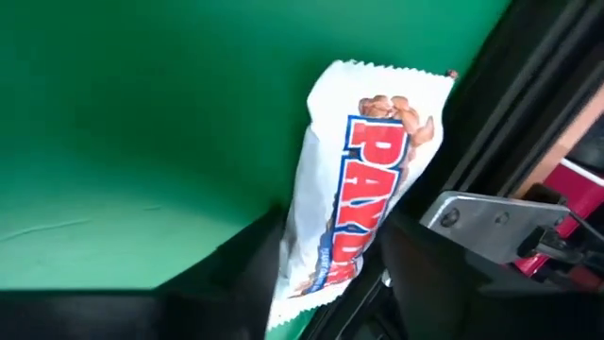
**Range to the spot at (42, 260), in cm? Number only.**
7.2

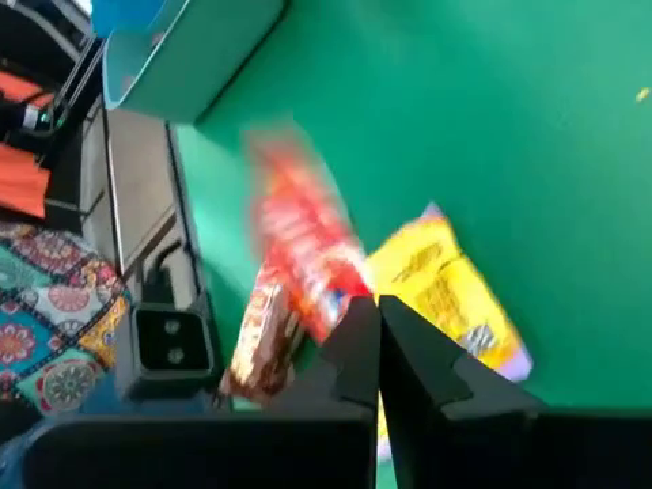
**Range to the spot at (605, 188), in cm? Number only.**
14.2

